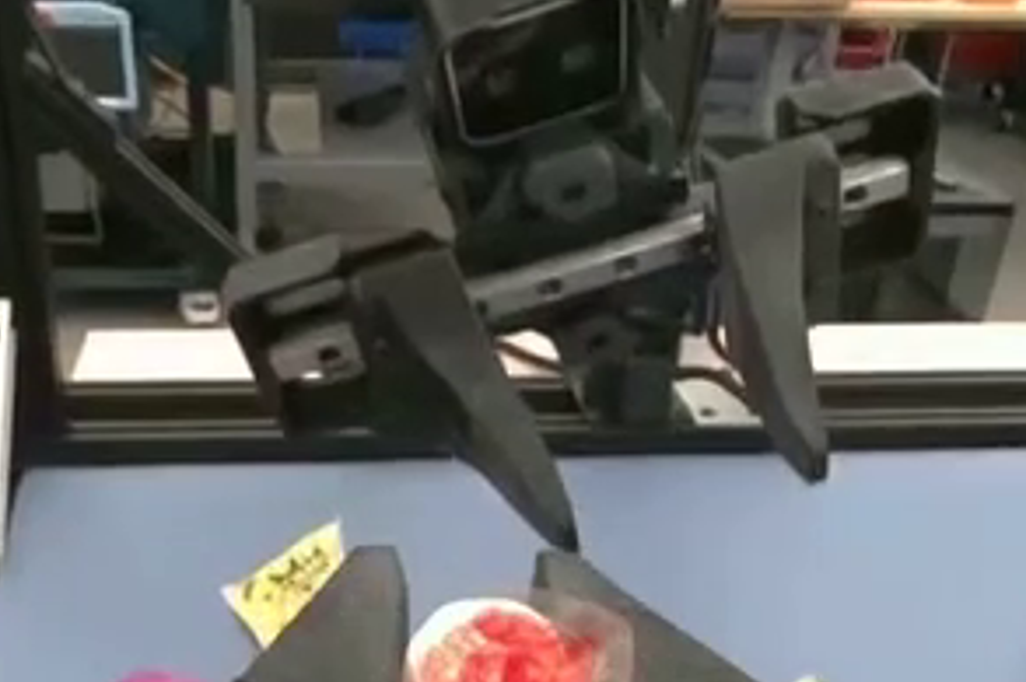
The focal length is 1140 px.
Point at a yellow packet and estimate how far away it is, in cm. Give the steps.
Position in the image: (253, 606)
Edge pixels: (241, 620), (341, 543)
Size in pixels = sqrt((341 - 241)**2 + (620 - 543)**2) = 126 px
Actual size ~ 6.0 cm
Depth = focal length * actual size / size in pixels = 1140 * 6.0 / 126 = 54.3 cm
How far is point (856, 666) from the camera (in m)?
0.519
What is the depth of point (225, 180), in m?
2.759
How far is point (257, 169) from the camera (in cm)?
267.1
